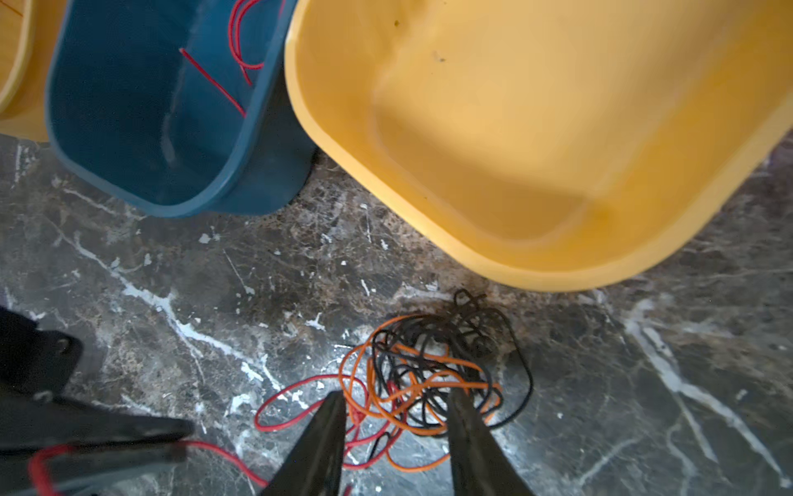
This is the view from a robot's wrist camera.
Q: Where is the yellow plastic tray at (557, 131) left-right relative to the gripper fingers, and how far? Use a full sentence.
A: The lateral offset of the yellow plastic tray at (557, 131) from the gripper fingertips is 85 mm to the right.
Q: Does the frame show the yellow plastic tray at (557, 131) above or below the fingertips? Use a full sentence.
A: In the frame, the yellow plastic tray at (557, 131) is above the fingertips.
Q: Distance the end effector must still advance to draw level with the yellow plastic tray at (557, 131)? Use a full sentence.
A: The fingertips would draw level with the yellow plastic tray at (557, 131) after a forward move of 89 mm.
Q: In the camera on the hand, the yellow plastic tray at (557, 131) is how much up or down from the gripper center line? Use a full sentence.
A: The up/down move of the end effector in its own frame that lines it up with the yellow plastic tray at (557, 131) is 72 mm up.
